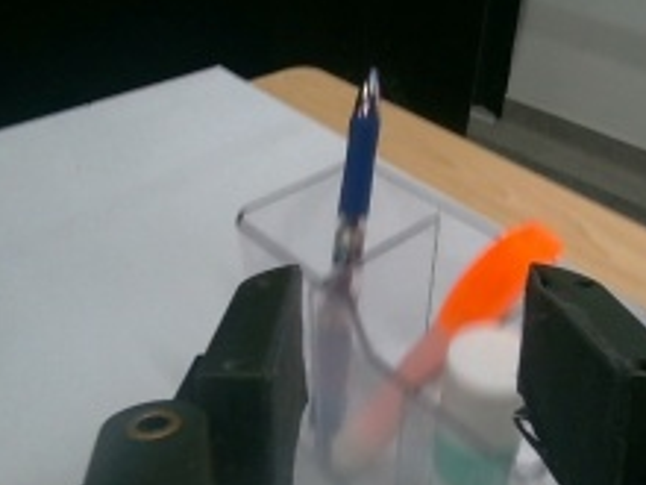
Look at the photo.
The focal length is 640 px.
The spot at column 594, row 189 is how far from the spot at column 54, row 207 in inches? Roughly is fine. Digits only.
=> 59
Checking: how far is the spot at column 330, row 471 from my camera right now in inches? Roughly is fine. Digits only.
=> 10
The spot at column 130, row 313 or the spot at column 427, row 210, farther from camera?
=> spot at column 130, row 313
